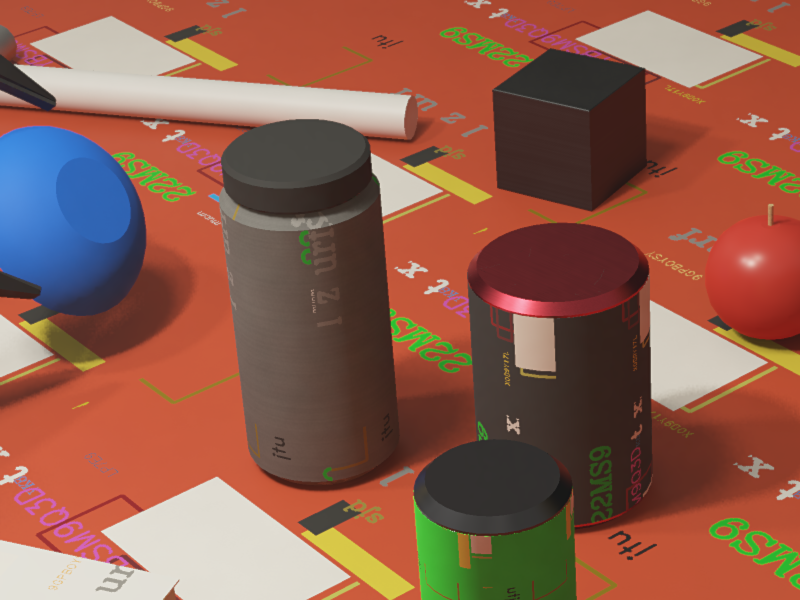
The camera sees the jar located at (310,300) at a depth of 96 cm.
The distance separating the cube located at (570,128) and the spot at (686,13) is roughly 26 cm.
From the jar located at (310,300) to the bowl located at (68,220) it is 17 cm.
